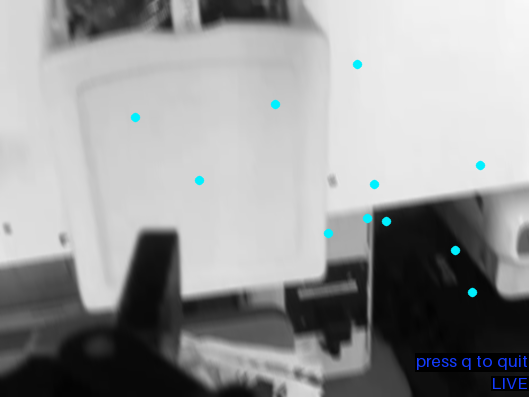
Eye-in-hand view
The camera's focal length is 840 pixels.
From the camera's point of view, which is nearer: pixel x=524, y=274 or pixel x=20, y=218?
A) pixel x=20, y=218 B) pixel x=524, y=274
A
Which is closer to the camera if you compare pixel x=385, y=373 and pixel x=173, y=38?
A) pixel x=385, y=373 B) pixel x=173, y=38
B
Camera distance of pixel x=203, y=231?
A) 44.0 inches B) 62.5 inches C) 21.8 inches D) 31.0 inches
C
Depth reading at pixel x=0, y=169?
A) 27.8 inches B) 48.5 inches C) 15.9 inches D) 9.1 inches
A
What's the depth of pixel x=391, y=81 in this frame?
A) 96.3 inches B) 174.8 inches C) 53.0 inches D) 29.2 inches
D
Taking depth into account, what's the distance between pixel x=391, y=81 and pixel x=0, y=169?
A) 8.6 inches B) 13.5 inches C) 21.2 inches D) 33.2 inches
B
